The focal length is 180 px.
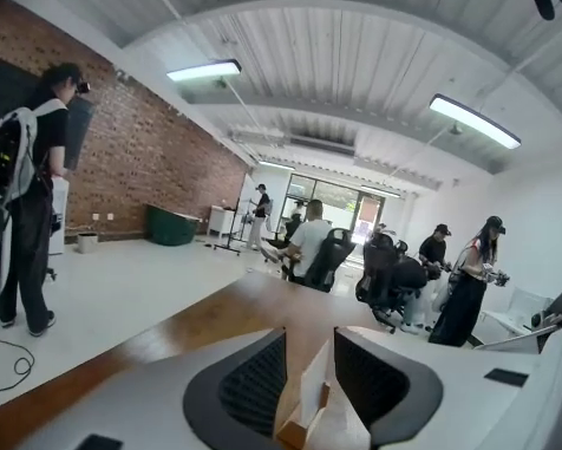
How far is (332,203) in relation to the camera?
4.843 m

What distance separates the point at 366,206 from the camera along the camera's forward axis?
4641mm

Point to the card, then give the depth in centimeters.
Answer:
(314,379), 18.3 centimeters

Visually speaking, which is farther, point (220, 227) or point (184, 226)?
point (220, 227)

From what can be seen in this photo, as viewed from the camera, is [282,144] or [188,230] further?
[282,144]

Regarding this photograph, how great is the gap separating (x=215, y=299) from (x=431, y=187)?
575.9cm

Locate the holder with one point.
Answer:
[288, 434]

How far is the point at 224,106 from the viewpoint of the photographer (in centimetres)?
358.2

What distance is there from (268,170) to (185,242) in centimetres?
302.1

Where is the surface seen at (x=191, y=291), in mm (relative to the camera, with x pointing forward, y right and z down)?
(1996, -1080, 765)

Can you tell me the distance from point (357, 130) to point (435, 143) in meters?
1.509

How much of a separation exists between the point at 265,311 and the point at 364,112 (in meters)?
3.296

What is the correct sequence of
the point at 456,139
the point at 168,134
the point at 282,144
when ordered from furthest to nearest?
the point at 282,144
the point at 168,134
the point at 456,139

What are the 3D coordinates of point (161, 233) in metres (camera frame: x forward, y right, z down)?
(3.051, -2.185, 0.122)

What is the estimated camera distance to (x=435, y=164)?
3.129 m

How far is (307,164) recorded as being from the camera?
16.288ft

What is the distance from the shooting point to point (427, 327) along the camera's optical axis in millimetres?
1871

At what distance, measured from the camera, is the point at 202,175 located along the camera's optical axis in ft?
14.147

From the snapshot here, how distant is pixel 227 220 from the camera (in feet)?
16.221
